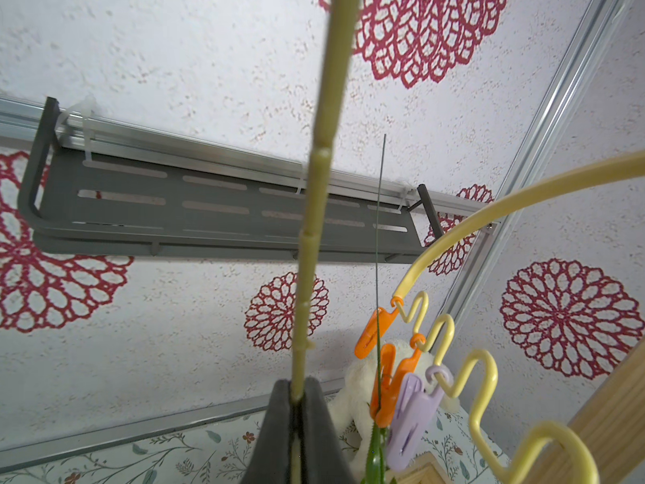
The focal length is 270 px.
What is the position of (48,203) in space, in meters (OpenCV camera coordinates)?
(-0.222, -0.030, 0.203)

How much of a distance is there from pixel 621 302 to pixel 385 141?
1.597 feet

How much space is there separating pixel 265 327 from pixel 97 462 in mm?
280

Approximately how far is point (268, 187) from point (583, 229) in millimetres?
600

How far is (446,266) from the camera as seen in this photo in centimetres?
67.4

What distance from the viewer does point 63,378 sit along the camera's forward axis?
0.350 metres

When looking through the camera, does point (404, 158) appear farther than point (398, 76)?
Yes

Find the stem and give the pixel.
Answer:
(318,188)

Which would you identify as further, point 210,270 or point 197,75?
point 210,270

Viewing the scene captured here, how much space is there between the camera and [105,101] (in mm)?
252

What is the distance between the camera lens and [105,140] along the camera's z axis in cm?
24.1

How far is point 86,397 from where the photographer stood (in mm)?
375

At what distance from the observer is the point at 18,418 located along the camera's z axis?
34.4cm

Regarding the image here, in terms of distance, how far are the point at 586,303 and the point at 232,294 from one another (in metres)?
0.646

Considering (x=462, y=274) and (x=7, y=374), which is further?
(x=462, y=274)

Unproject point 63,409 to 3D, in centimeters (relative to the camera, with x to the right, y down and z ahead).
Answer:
(-37.7, 22.9, 36.7)

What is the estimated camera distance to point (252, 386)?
518 mm

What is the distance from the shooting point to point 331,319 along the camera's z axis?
0.572 m
